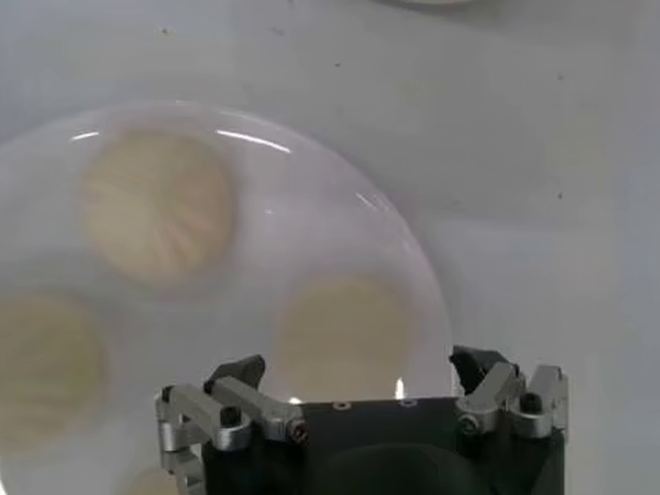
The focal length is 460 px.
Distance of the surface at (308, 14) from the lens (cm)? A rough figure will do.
31 cm.
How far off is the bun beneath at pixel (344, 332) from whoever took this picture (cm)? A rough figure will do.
29 cm.
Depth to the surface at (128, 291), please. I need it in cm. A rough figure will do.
26 cm.
